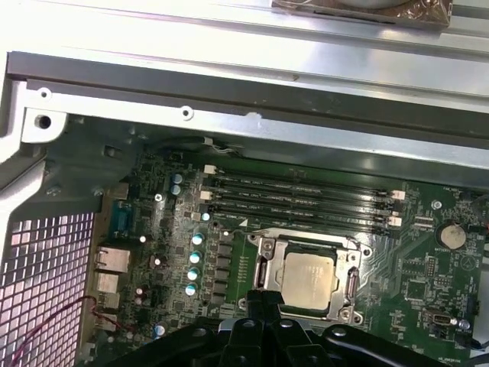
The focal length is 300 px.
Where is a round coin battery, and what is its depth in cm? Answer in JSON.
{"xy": [451, 235], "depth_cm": 24.7}
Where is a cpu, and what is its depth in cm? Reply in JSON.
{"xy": [307, 280], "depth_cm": 24.7}
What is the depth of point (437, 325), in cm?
25.0
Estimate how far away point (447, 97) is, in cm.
28.0
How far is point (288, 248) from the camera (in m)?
0.250
